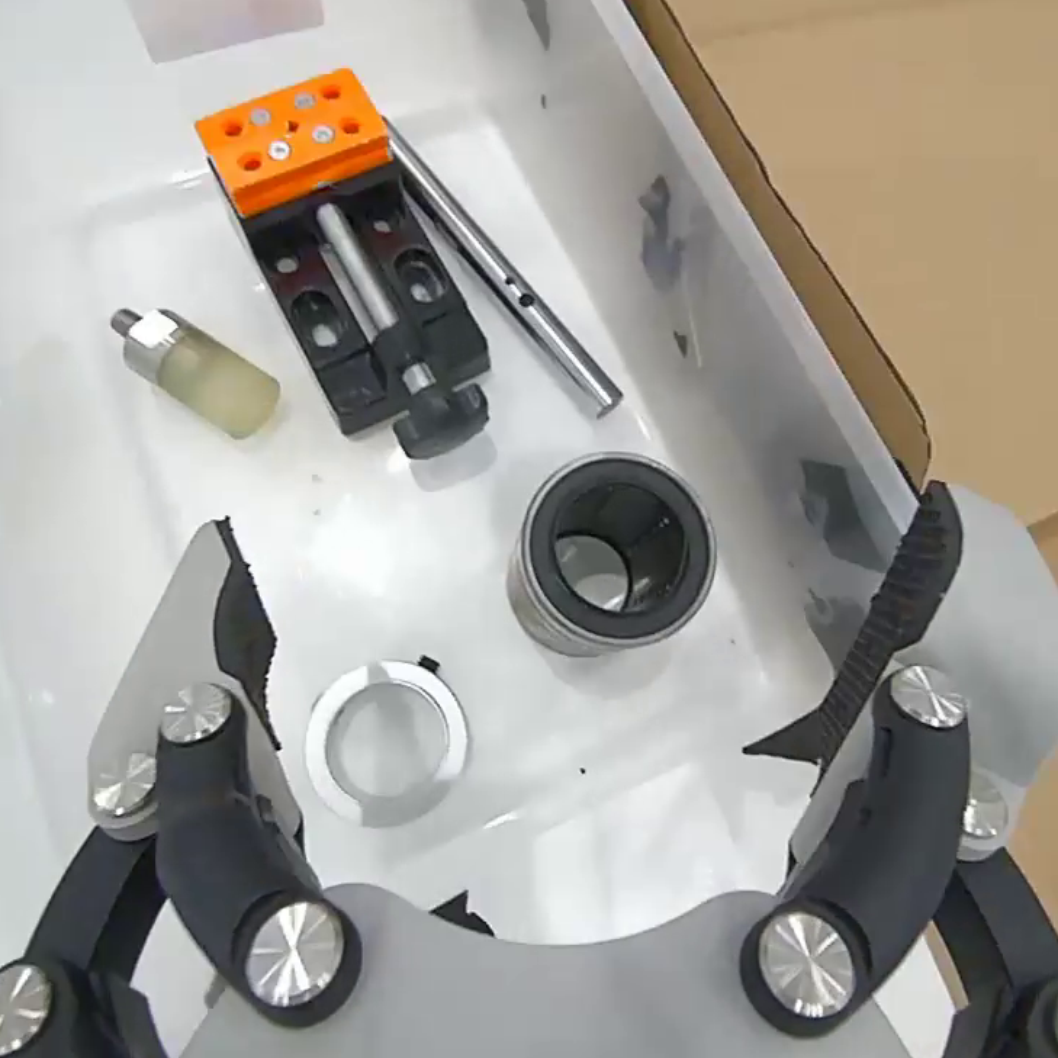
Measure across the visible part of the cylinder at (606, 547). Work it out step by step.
Real size ~ 5.4 cm
Opposite edges: (588, 459), (628, 647)
Apparent size = sqrt((628 - 588)**2 + (647 - 459)**2) = 192 px
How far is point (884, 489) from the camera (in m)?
0.17
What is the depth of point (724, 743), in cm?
23.8
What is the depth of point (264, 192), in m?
0.23
